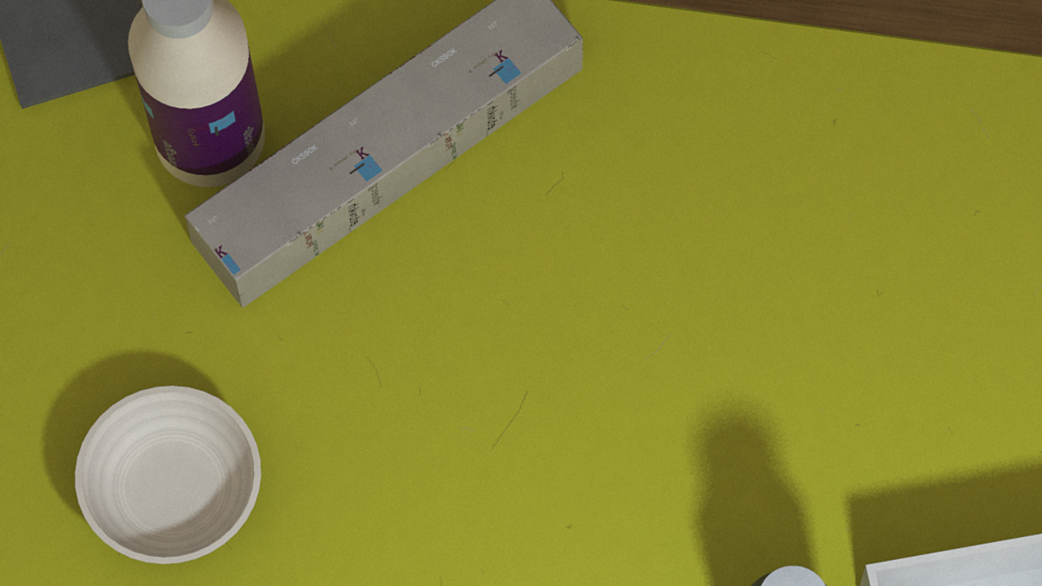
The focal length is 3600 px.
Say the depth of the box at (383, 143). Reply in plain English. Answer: 166 cm or so.
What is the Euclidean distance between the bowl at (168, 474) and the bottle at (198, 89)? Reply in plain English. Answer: ~18 cm
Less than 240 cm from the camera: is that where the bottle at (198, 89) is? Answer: yes
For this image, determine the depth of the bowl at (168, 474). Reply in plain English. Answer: That's 164 cm.
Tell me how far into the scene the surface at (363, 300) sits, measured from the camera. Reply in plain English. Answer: Roughly 168 cm.
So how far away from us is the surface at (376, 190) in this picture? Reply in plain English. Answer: 167 cm or so.
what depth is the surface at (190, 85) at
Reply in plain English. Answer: Looks like 159 cm.
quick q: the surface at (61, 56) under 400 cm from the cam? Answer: yes
